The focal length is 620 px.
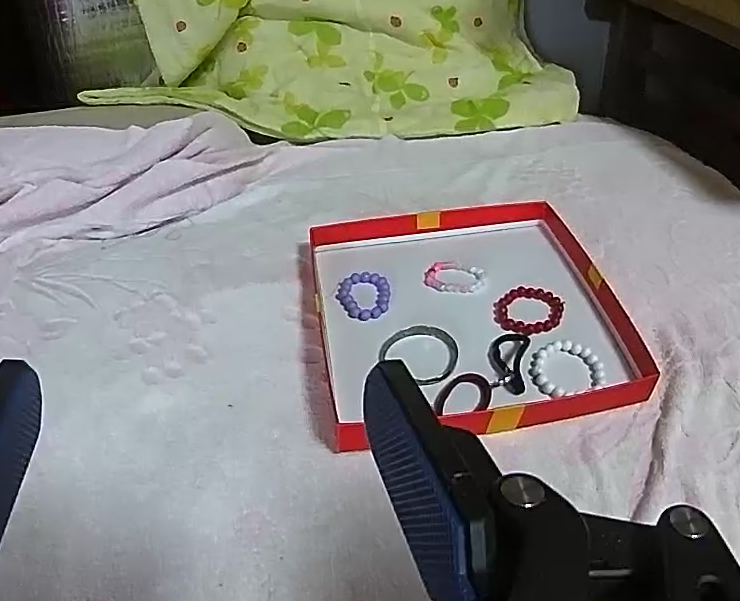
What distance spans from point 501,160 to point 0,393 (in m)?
0.793

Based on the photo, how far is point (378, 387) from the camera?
0.391 feet

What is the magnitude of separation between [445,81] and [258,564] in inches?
32.84

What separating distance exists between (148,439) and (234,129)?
1.745 feet

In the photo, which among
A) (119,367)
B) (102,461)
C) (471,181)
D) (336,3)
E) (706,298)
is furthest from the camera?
(336,3)

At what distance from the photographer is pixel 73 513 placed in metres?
0.385

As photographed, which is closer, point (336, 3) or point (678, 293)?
point (678, 293)

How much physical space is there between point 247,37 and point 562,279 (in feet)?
2.359

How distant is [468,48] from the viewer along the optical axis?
3.323 feet

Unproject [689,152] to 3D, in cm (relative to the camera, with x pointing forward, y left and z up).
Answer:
(116.2, -70.3, 27.4)

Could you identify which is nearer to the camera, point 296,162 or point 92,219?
point 92,219

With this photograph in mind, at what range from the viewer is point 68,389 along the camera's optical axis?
1.572 ft

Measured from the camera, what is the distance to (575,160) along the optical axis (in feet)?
2.677

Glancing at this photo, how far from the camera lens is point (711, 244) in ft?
2.137

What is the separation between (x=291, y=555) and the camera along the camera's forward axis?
0.378 m

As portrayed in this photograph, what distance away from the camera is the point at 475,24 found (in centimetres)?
102.7

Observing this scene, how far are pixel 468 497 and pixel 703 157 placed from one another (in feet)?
4.169

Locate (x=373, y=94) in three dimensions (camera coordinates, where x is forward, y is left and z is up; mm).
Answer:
(958, -14, 329)

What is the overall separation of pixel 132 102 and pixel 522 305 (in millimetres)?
657

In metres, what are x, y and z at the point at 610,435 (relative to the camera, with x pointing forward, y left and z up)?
(0.449, -0.192, -0.107)

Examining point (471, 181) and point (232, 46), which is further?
point (232, 46)

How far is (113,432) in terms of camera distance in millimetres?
448

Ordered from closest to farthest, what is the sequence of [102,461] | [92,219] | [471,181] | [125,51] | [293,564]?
[293,564], [102,461], [92,219], [471,181], [125,51]
